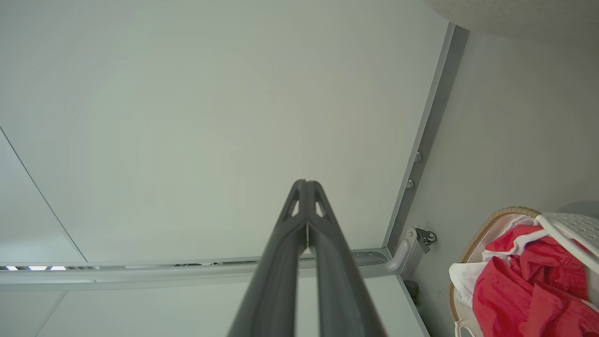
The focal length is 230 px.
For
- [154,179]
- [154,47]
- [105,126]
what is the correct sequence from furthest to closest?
[154,179]
[105,126]
[154,47]

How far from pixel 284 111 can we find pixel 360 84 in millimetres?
213

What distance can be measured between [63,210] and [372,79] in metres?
0.993

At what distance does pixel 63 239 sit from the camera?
0.721 meters

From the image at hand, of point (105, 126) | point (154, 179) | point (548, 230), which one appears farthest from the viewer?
point (154, 179)

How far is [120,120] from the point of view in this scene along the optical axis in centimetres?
56.9

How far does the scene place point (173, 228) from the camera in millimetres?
765

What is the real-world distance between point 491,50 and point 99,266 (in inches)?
52.72

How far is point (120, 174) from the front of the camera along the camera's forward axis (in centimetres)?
64.2

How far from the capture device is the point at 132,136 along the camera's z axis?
0.594m

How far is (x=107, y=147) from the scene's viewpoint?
0.599 m

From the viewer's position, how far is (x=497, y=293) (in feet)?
1.187

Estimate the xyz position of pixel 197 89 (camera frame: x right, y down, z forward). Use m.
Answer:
(-0.254, -0.197, 0.566)

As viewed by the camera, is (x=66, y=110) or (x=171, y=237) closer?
(x=66, y=110)

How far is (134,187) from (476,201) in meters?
0.944

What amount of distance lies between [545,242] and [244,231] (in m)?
0.755

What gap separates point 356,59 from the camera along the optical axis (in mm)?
574

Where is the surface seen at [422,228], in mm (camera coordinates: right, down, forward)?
(430, 209, 795)

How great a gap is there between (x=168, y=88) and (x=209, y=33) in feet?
0.541

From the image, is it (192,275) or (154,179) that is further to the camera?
(192,275)

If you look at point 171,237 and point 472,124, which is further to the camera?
point 171,237

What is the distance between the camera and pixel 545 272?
311mm

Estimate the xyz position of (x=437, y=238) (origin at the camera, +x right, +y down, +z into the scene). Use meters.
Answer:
(0.438, 0.223, 0.722)
